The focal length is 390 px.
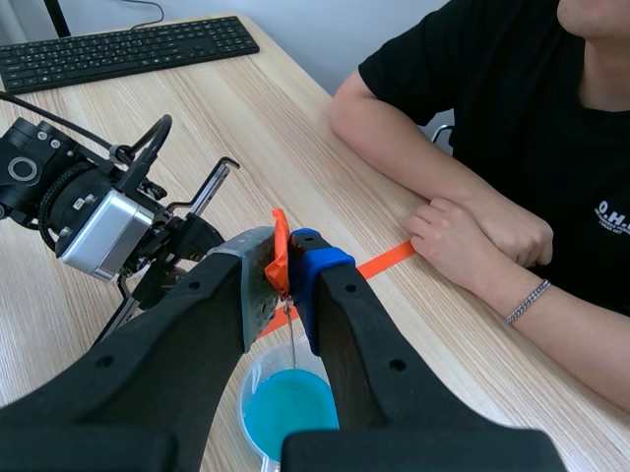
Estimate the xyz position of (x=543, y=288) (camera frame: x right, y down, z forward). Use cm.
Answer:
(24.4, 6.0, 41.8)

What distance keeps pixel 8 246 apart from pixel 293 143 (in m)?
0.384

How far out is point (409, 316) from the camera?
44.0 cm

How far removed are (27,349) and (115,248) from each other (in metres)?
0.271

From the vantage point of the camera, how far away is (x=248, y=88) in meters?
0.663

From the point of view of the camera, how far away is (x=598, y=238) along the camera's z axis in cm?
47.6

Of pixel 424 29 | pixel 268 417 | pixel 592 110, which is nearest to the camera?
pixel 268 417

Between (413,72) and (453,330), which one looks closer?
(453,330)

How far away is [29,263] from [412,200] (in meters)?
0.478

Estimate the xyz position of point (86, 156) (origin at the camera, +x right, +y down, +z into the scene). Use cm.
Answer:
(-17.0, -5.6, 27.6)

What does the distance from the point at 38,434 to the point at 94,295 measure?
1.376ft

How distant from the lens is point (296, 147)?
588 mm

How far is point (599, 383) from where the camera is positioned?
1.302 feet

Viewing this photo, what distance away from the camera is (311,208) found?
1.699ft

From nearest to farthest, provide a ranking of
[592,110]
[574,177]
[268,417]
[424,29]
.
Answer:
1. [268,417]
2. [592,110]
3. [574,177]
4. [424,29]

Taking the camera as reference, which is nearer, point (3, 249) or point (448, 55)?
point (3, 249)

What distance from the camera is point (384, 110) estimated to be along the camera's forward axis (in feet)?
1.754

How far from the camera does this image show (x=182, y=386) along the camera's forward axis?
0.252 feet

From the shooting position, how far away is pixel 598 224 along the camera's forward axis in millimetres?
467

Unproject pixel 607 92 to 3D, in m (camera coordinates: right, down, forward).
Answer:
(0.301, -0.148, 0.398)

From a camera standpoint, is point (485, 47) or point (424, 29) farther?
point (424, 29)

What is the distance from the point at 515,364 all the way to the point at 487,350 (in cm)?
3.2

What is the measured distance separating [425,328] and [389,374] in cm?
39.3
